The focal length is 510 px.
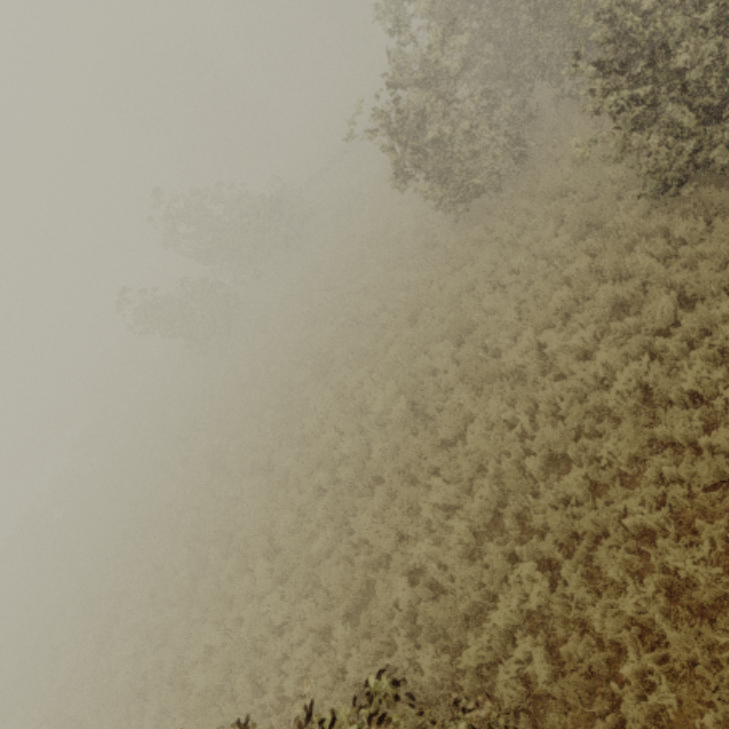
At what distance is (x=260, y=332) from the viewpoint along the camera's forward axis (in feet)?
86.3

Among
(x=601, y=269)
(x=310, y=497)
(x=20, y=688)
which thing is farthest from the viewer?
(x=20, y=688)

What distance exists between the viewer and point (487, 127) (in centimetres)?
1380

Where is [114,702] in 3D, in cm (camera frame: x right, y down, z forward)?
(-685, 941, 1478)

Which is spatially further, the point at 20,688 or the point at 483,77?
the point at 20,688

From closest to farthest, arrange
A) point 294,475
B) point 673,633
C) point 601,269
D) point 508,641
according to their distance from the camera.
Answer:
point 673,633
point 508,641
point 601,269
point 294,475

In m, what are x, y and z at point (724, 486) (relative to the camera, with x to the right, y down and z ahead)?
(5.00, 1.69, 6.53)

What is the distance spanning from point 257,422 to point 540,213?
40.3 feet

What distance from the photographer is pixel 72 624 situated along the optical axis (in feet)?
66.7

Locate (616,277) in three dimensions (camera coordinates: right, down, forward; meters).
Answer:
(5.43, -1.85, 10.55)

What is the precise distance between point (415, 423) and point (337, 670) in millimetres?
5386

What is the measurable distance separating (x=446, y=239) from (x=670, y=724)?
14082mm

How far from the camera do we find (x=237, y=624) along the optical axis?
12.9 meters

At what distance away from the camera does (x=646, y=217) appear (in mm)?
10803

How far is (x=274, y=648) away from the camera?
438 inches

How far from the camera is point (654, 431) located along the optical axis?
7627 mm

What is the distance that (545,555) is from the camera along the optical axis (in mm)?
7739

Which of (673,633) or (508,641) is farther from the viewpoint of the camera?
(508,641)

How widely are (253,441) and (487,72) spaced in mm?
14768

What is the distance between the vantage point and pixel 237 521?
15.6m

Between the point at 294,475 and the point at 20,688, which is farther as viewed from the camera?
the point at 20,688

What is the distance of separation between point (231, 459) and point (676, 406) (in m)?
15.2
